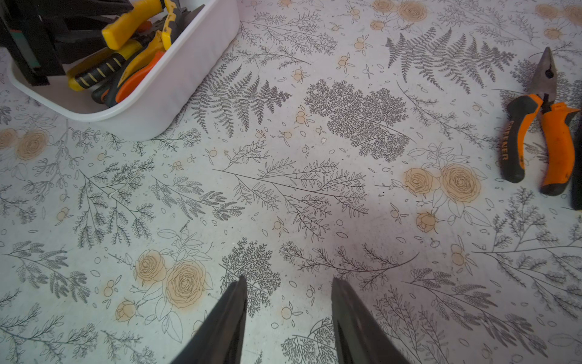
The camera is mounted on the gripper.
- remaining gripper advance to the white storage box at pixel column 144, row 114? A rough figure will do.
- 150mm
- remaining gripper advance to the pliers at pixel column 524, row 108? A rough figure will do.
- 158mm
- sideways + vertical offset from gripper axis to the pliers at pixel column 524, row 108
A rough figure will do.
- right by 244mm, then up by 54mm
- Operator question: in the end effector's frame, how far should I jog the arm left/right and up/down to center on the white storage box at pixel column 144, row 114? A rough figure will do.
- left by 147mm, then up by 49mm
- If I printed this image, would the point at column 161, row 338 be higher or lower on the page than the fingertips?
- lower
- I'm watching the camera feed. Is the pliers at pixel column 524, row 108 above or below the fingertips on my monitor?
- above
